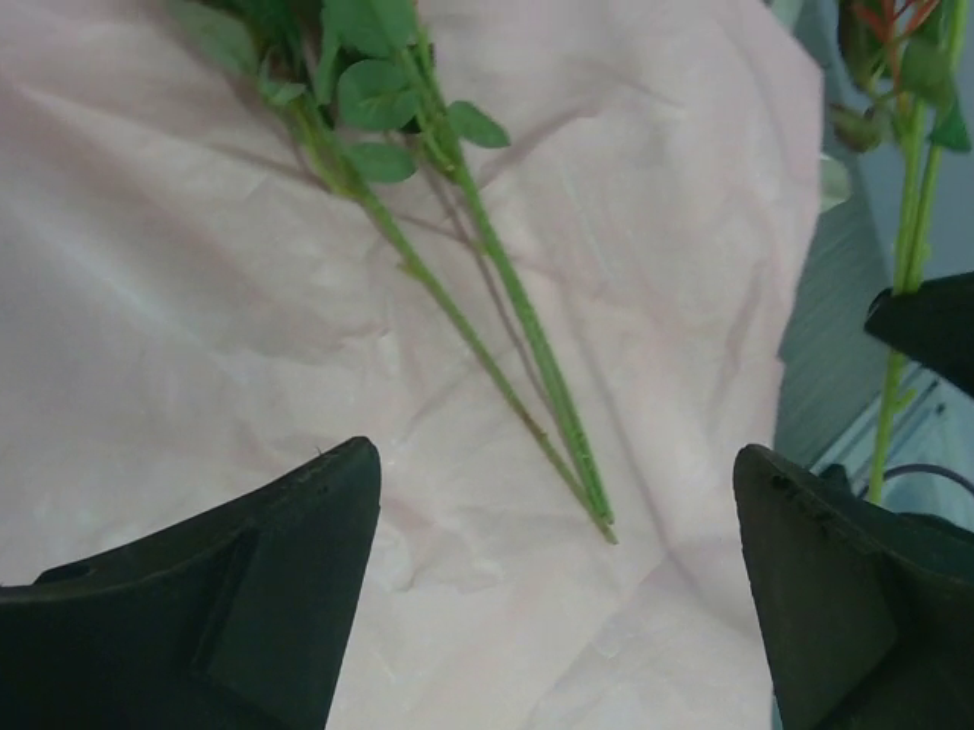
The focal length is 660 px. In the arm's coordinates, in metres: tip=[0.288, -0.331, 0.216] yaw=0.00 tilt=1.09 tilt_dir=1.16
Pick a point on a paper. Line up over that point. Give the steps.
Paper: pixel (181, 327)
Spot straight below the gripper: (303, 434)
Error right in the picture ≈ -0.051 m
Error up in the picture ≈ 0.044 m
Picture right, in the arm's axes = (cos(yaw), sin(yaw)) = (cos(0.00), sin(0.00)) = (1.000, 0.000)
Picture up, in the arm's axes = (-sin(yaw), cos(yaw)) = (0.000, 1.000)
Move = error right × picture right + error up × picture up = -0.051 × (1.000, 0.000) + 0.044 × (0.000, 1.000) = (-0.051, 0.044) m
Goal = tip + move = (0.288, -0.331) + (-0.051, 0.044) = (0.237, -0.287) m
Length of the move = √((-0.051)² + 0.044²) = 0.067 m
Lined up before the move (within 0.02 m)? 0.067 ≥ 0.02, so no
